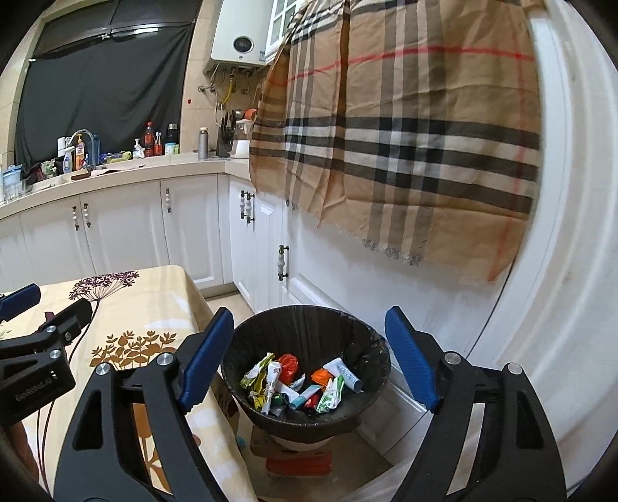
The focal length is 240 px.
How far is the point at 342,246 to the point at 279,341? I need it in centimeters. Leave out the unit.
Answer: 24.1
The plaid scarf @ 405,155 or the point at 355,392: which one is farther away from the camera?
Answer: point at 355,392
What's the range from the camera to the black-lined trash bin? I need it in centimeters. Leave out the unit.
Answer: 40.8
